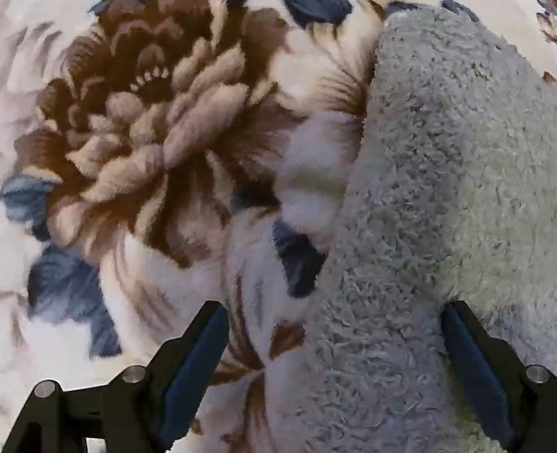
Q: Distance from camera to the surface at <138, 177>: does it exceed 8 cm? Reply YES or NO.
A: YES
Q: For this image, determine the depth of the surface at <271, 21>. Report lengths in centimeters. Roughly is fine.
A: 18 cm
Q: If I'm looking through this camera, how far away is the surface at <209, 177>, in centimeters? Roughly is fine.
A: 17 cm
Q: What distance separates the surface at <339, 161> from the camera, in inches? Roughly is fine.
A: 7 in
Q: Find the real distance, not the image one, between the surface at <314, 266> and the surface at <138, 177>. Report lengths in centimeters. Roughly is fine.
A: 10 cm
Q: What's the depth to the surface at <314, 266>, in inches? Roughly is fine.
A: 7 in
